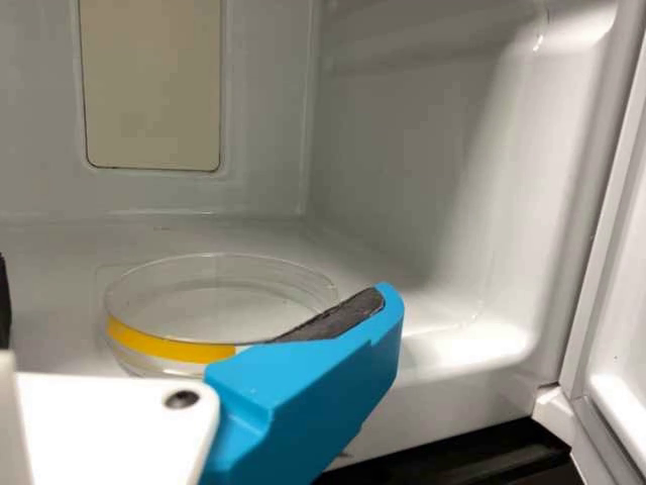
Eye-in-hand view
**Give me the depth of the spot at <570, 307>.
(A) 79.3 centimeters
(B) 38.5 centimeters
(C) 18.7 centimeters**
(C)

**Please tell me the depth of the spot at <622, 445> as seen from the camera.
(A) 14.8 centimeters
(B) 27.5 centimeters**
(A)

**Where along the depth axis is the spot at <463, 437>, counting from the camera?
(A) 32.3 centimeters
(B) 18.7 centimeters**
(B)

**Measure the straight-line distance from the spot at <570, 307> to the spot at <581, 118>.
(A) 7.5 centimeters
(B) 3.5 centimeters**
(A)

